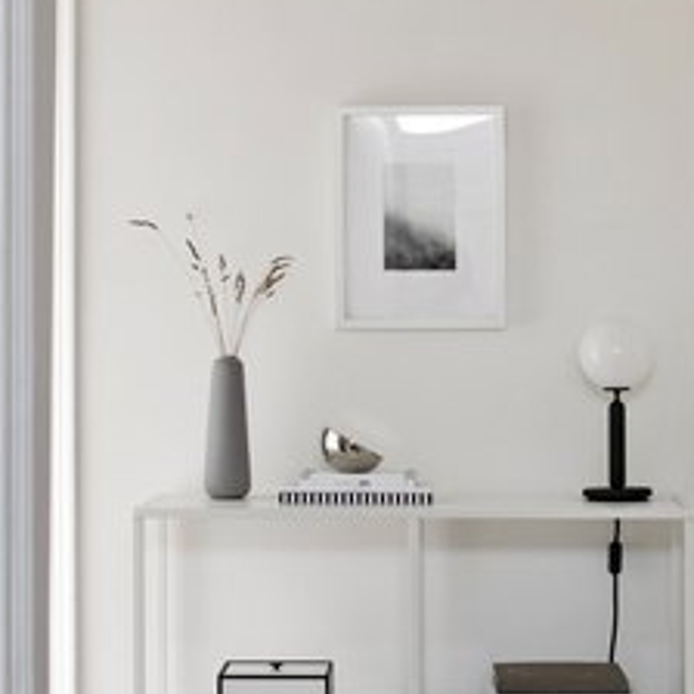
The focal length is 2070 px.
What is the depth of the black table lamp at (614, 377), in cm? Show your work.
Endpoints: (614, 322), (615, 504)
Physical size ≈ 32.8 cm
Apparent size = √((615 - 614)² + (504 - 322)²) = 182 px
Distance = focal length × physical size / apparent size = 2070 × 32.8 / 182 = 373.1 cm
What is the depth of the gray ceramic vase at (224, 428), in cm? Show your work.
Endpoints: (228, 354), (227, 502)
Physical size ≈ 25.9 cm
Apparent size = √((228 - 227)² + (502 - 354)²) = 148 px
Distance = focal length × physical size / apparent size = 2070 × 25.9 / 148 = 362.2 cm
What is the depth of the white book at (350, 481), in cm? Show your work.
Endpoints: (298, 479), (418, 480)
Physical size ≈ 20.9 cm
Apparent size = √((418 - 298)² + (480 - 479)²) = 120 px
Distance = focal length × physical size / apparent size = 2070 × 20.9 / 120 = 360.5 cm
